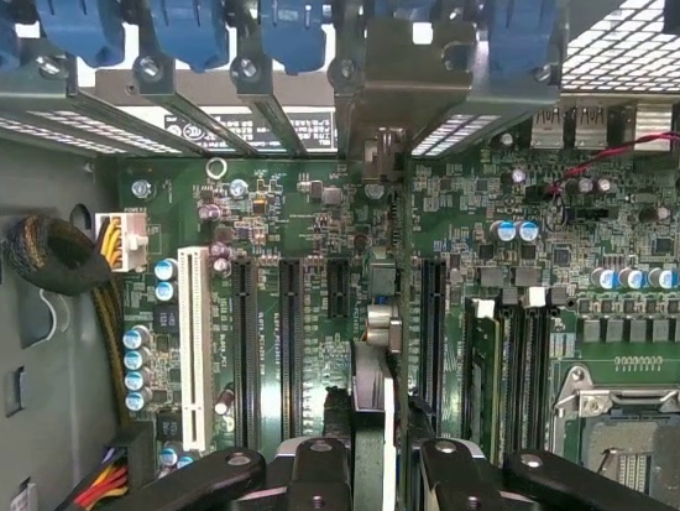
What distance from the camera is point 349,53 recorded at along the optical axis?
0.100 m

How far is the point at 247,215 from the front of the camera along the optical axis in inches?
8.32

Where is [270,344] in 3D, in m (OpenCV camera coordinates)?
(-0.031, 0.039, 0.215)

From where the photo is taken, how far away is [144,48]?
0.325ft

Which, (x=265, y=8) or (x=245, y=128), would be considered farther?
(x=245, y=128)

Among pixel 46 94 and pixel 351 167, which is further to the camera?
pixel 351 167

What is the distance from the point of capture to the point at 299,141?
0.574ft

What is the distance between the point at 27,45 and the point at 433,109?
3.41 inches

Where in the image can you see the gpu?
(374, 389)

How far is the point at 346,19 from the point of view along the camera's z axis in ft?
0.322

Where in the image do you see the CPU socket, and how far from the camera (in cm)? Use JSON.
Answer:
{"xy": [632, 412], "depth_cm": 21.6}

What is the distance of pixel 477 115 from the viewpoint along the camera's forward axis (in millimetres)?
116

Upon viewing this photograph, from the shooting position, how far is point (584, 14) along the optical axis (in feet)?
0.336

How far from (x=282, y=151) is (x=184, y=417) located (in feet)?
0.389

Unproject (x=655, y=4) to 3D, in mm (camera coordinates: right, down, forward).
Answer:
(66, -53, 100)

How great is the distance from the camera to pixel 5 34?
93mm

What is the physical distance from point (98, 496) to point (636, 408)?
0.751 ft

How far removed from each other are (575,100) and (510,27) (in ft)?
0.367

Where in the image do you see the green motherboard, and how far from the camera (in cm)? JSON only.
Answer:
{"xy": [304, 204], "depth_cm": 21.1}

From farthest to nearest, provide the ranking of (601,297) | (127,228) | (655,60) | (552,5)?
(601,297), (127,228), (655,60), (552,5)
